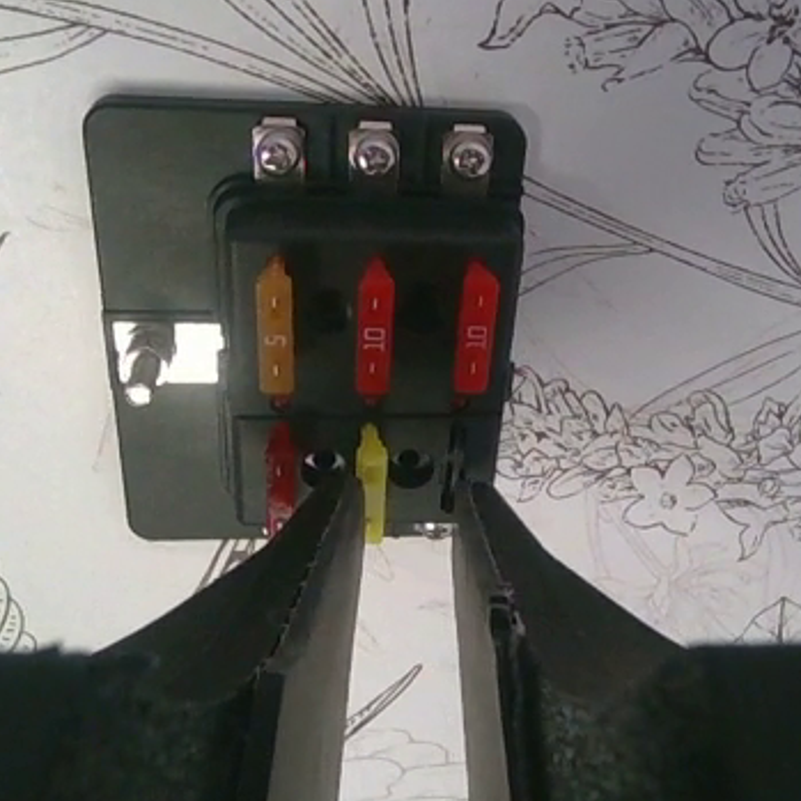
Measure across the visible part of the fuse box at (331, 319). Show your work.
True size ≈ 7.1 cm
Edges: (104, 317), (513, 321)
Size in the image = √((513 − 104)² + (321 − 317)²) = 409 px
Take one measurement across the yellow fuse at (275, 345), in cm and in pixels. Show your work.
True size ≈ 2.3 cm
Edges: (272, 260), (277, 398)
Size in the image = √((277 − 272)² + (398 − 260)²) = 138 px
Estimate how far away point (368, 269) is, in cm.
14.0
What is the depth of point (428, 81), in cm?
14.6
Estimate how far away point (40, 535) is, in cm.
18.3
